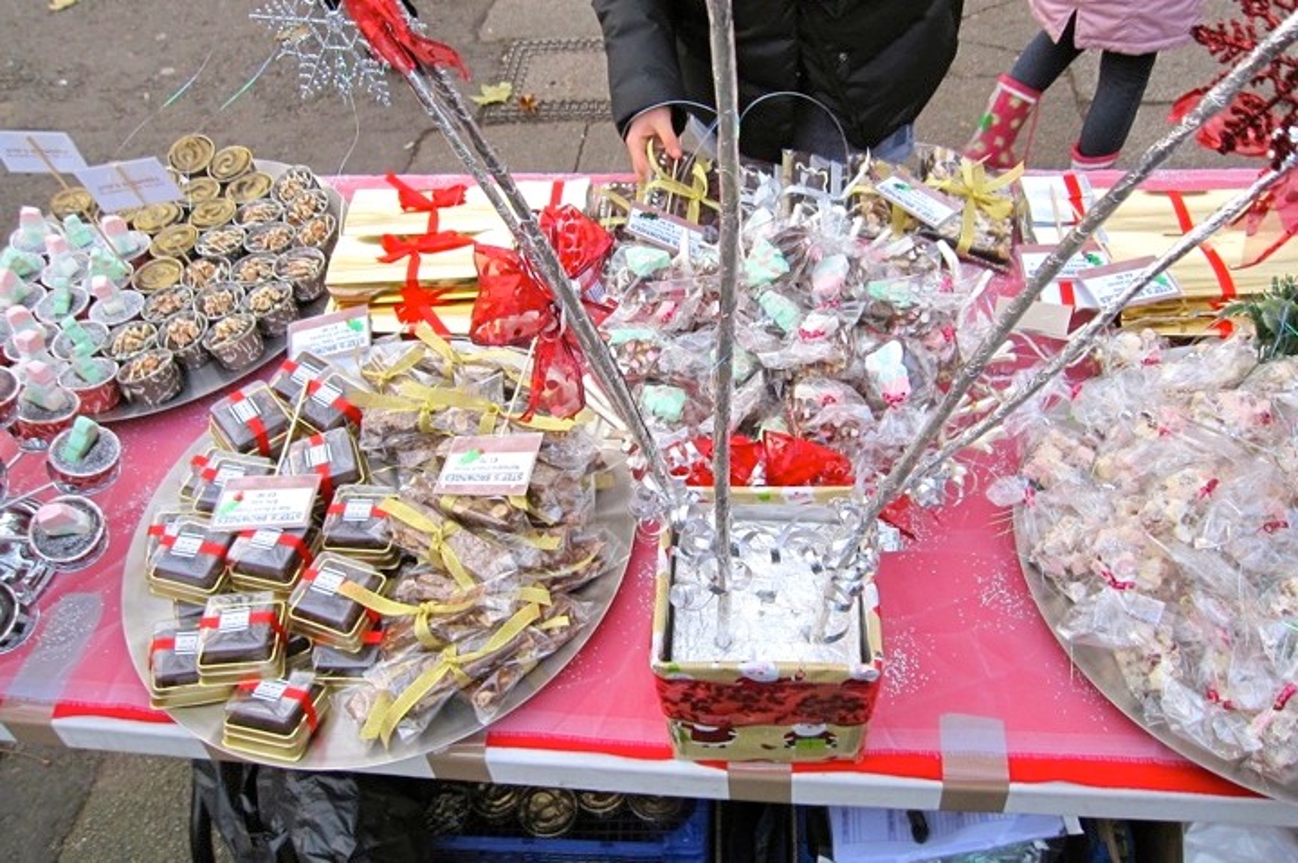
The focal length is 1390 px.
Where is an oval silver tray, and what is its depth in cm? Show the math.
Location: (336, 723)
Edges: (130, 651), (599, 622)
Size in the image = √((599 - 130)² + (651 - 622)²) = 470 px
Real size ≈ 36.6 cm
Depth = focal length × real size / size in the image = 1390 × 36.6 / 470 = 108.2 cm
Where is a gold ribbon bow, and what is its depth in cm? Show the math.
Location: (978, 195)
Edges: (956, 249), (1021, 163)
Size in the image = √((1021 - 956)² + (249 - 163)²) = 108 px
Real size ≈ 10.4 cm
Depth = focal length × real size / size in the image = 1390 × 10.4 / 108 = 133.9 cm
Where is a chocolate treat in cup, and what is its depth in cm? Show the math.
Location: (69, 532)
Edges: (27, 539), (107, 526)
Size in the image = √((107 - 27)² + (539 - 526)²) = 81 px
Real size ≈ 7.0 cm
Depth = focal length × real size / size in the image = 1390 × 7.0 / 81 = 120.1 cm
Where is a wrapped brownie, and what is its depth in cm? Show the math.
Location: (274, 716)
Edges: (222, 739), (325, 694)
Size in the image = √((325 - 222)² + (739 - 694)²) = 112 px
Real size ≈ 8.5 cm
Depth = focal length × real size / size in the image = 1390 × 8.5 / 112 = 105.5 cm
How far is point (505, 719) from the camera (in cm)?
108.6
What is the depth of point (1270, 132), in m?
0.760
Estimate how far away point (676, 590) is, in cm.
95.7
